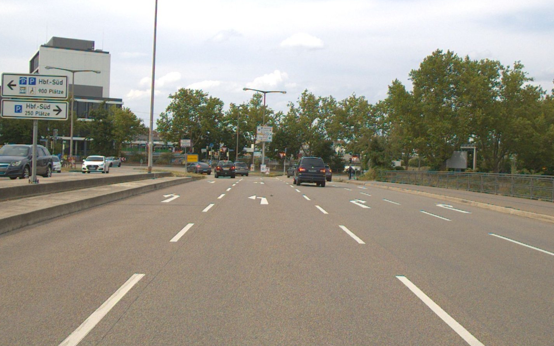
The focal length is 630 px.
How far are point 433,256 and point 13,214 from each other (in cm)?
793

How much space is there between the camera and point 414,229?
13.9 m

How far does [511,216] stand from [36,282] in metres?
15.2

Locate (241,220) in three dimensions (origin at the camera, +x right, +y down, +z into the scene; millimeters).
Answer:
(-818, 1050, 14428)

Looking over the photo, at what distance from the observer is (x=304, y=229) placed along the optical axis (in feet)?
42.4

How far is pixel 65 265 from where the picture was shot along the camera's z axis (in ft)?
27.4

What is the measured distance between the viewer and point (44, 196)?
53.4 feet

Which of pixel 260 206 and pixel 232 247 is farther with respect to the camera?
pixel 260 206

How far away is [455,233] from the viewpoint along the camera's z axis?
13.6 meters

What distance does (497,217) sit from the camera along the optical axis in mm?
18268

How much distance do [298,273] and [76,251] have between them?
363cm

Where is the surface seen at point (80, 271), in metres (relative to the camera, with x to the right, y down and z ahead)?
(-2.48, 1.18, 7.93)

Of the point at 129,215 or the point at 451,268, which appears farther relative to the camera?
the point at 129,215

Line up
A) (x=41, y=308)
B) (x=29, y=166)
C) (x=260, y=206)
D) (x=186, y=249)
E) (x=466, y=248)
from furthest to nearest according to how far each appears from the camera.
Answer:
1. (x=29, y=166)
2. (x=260, y=206)
3. (x=466, y=248)
4. (x=186, y=249)
5. (x=41, y=308)

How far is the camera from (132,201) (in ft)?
64.8

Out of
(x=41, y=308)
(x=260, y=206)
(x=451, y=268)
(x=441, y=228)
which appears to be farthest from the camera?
(x=260, y=206)

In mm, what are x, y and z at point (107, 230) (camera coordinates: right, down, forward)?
(-3260, 1064, 12111)

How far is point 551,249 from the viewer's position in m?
11.6

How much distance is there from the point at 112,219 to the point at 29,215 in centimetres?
203

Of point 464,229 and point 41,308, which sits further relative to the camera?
point 464,229

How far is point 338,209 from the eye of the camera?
18128 mm

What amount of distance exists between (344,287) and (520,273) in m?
2.98

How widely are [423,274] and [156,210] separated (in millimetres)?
9842
